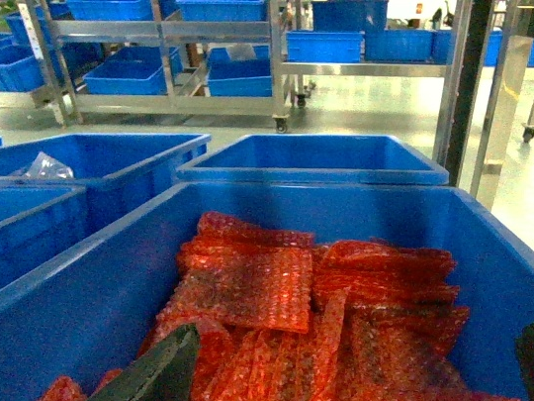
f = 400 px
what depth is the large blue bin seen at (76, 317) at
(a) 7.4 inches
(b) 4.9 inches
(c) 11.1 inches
c
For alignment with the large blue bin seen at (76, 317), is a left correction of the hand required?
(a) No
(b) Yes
b
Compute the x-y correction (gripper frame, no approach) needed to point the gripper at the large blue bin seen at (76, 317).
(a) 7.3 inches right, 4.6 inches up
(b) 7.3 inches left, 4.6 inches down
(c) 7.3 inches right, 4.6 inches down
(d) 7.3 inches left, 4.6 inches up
b
